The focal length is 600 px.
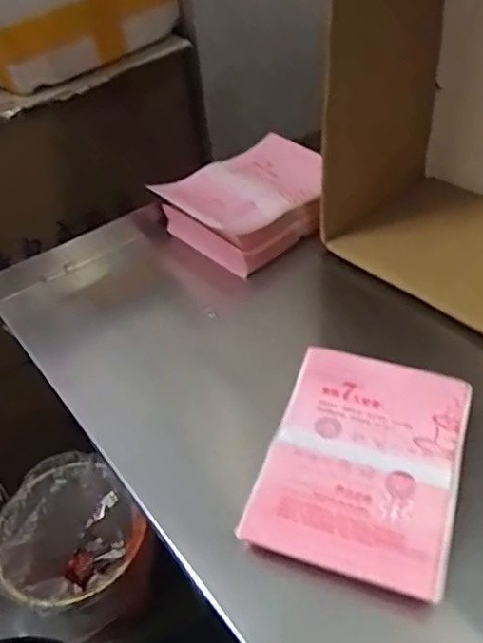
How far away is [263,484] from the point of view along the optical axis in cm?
40.6

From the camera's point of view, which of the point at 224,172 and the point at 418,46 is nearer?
the point at 418,46

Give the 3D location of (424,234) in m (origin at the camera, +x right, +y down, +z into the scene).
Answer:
(0.185, -0.088, 0.602)

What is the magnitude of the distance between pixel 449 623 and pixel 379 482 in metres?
0.31

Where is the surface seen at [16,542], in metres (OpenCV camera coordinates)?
(-0.329, 0.325, 0.894)

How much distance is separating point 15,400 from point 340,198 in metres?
0.67

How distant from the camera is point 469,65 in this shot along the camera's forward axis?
0.57 metres

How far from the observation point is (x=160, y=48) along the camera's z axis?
2.530ft

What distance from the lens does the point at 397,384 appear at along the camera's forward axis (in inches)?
17.73

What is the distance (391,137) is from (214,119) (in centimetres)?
62.9

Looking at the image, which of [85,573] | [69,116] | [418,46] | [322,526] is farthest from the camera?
[85,573]

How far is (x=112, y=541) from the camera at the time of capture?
3.303 feet

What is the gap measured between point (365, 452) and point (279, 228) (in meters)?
0.26

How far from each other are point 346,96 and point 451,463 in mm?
317

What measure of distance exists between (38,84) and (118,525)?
68.2 centimetres

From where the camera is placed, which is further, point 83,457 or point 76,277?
point 83,457

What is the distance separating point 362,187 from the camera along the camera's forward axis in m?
0.61

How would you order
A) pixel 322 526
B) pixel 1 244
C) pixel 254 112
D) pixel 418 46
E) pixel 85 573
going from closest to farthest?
1. pixel 322 526
2. pixel 418 46
3. pixel 1 244
4. pixel 85 573
5. pixel 254 112

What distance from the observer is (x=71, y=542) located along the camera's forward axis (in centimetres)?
97.3

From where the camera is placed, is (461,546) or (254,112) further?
(254,112)

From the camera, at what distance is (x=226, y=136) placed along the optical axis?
121.4cm

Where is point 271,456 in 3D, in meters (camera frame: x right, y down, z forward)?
(0.021, 0.093, 0.414)

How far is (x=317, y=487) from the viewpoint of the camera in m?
0.40
